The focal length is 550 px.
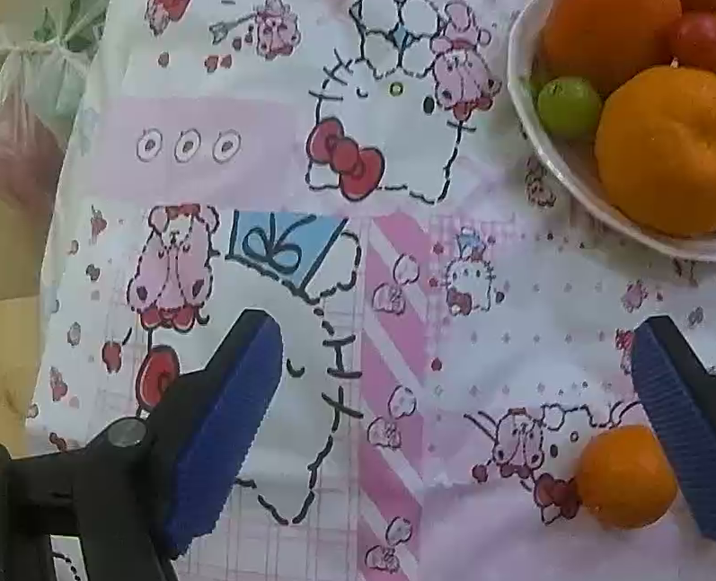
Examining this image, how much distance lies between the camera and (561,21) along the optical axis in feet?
0.78

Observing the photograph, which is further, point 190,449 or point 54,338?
point 54,338

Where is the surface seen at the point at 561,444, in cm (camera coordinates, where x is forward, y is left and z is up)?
(22.1, -8.3, -6.9)

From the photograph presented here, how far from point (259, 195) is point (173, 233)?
0.147 feet

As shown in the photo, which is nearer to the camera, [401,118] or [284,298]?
[284,298]

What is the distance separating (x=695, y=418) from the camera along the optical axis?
79 mm

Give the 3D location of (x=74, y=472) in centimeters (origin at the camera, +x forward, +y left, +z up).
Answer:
(7.6, 4.5, -3.1)

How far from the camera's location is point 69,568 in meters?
0.21

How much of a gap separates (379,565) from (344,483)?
0.04 meters

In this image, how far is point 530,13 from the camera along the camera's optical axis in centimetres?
26.3

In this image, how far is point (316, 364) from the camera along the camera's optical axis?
228mm

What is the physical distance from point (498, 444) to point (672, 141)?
0.15 metres

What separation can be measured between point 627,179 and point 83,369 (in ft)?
0.84

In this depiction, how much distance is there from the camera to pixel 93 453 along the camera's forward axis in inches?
3.13

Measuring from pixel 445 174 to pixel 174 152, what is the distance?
0.447ft

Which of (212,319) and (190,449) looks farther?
(212,319)

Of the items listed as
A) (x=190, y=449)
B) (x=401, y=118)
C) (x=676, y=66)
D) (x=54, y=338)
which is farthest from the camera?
(x=401, y=118)

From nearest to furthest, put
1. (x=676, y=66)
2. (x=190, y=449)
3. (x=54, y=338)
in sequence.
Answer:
(x=190, y=449) → (x=676, y=66) → (x=54, y=338)

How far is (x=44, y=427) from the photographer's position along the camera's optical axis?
0.22 metres

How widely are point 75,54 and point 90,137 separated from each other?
0.40 metres

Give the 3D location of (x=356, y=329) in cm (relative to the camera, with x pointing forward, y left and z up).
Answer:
(23.0, 0.1, -1.6)

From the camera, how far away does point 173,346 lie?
23.3 centimetres

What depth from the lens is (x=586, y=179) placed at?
0.794ft
